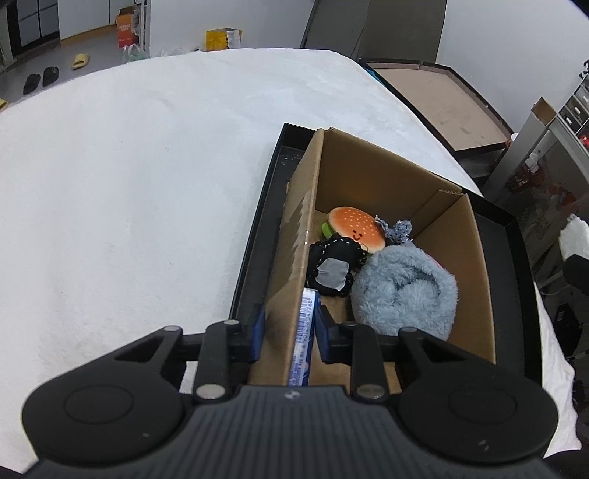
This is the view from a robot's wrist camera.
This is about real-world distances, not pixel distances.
Please estimate how far pixel x=427, y=86 lies from pixel x=434, y=377. A rough figure will do. Don't use digits.
=> seventy-six centimetres
What's the z-distance of pixel x=377, y=383 from the camera? A rough figure will do. Don't use digits.
=> six centimetres
What depth does the camera see pixel x=376, y=68 at? A rough figure will do. Don't use digits.
=> fifty-five centimetres
Distance from camera to pixel x=270, y=203: does it exceed 11 centimetres?
=> yep
Which is further off, pixel x=172, y=35 or pixel x=427, y=86?
=> pixel x=172, y=35
